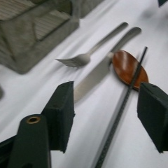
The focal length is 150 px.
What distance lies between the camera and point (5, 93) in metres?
0.191

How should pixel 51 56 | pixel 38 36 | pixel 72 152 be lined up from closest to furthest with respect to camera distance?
1. pixel 72 152
2. pixel 38 36
3. pixel 51 56

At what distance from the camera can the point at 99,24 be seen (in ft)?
0.979

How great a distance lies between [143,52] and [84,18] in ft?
0.467

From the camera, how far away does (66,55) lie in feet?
0.780

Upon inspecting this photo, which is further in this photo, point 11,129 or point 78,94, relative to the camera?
point 78,94

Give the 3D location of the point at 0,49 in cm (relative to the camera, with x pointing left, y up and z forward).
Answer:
(9.9, 4.1, 18.7)

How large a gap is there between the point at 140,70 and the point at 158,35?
130mm

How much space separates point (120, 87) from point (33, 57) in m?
0.125

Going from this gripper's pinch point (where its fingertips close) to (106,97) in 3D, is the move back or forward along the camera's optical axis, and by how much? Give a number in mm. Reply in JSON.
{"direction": "forward", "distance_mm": 81}

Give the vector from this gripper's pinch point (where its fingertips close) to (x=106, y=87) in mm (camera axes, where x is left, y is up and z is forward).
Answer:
(-14, 3, 91)

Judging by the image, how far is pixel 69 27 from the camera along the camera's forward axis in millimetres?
256

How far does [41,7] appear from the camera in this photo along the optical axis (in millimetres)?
177

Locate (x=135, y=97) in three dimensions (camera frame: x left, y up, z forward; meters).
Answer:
(-0.068, -0.017, 0.196)

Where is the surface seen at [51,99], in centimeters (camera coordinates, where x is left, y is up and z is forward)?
(1.7, -0.8, 8.1)

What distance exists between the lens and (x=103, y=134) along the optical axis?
0.537ft

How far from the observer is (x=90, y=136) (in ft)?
0.531

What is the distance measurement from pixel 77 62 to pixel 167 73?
0.457 ft

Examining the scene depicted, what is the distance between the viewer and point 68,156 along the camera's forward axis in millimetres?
149

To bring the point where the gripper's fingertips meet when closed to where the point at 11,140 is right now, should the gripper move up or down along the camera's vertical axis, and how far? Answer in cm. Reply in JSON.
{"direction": "down", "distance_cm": 1.7}

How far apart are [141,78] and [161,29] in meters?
0.166

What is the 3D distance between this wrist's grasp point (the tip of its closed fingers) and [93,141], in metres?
0.070

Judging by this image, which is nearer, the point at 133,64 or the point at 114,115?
the point at 114,115

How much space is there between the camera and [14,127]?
0.541ft

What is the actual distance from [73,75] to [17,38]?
8.1 centimetres

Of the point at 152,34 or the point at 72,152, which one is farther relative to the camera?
the point at 152,34

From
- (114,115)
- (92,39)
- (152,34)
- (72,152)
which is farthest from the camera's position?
(152,34)
